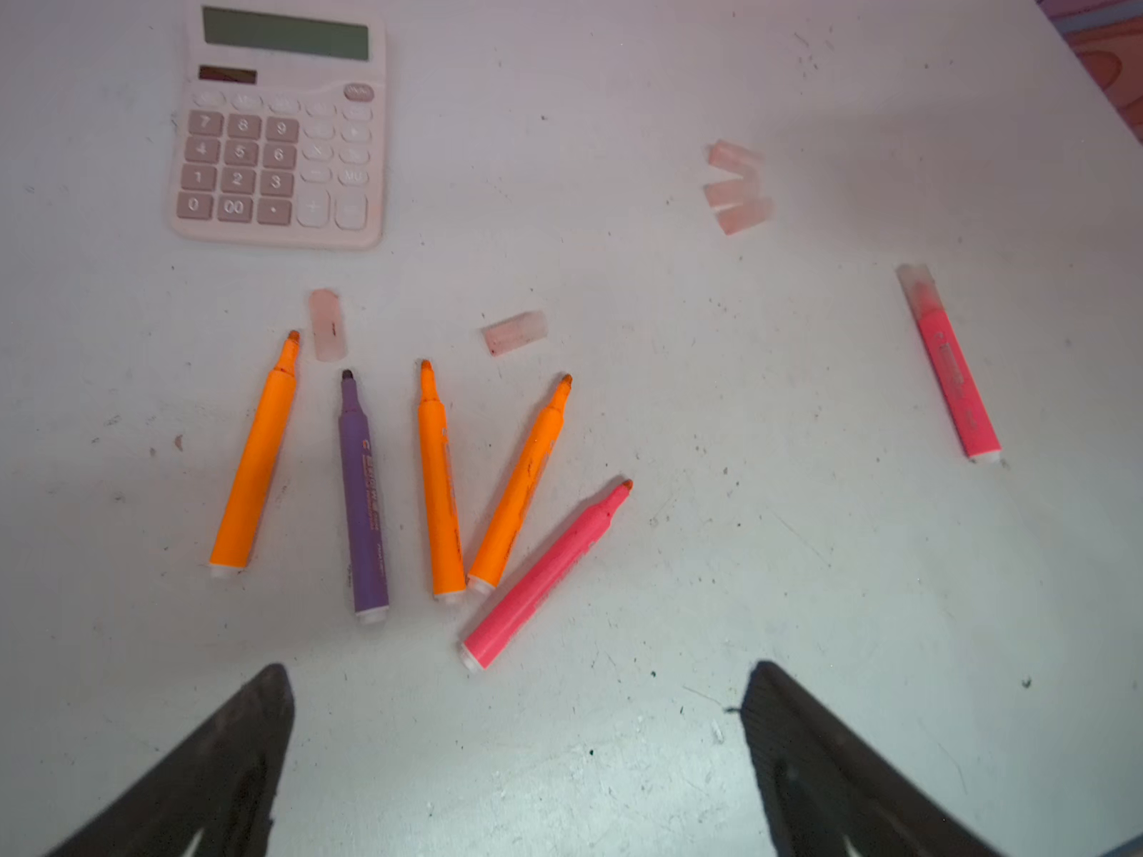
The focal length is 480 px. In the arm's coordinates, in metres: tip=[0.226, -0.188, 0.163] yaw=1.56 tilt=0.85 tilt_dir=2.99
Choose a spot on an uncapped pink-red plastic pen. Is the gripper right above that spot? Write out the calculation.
Uncapped pink-red plastic pen: at (545, 575)
Going straight down, the gripper lands at: (468, 654)
Gap right in the picture ≈ 0.038 m
Gap up in the picture ≈ 0.033 m
Picture right, in the arm's axes = (cos(yaw), sin(yaw)) = (cos(1.56), sin(1.56)) = (0.011, 1.000)
Picture up, in the arm's axes = (-sin(yaw), cos(yaw)) = (-1.000, 0.011)
Move = gap right × picture right + gap up × picture up = 0.038 × (0.011, 1.000) + 0.033 × (-1.000, 0.011) = (-0.033, 0.038) m
Target = tip + move = (0.226, -0.188) + (-0.033, 0.038) = (0.193, -0.150) m
Distance to move = √((-0.033)² + 0.038²) = 0.050 m
Lined up (within 0.02 m)? 0.050 ≥ 0.02, so no
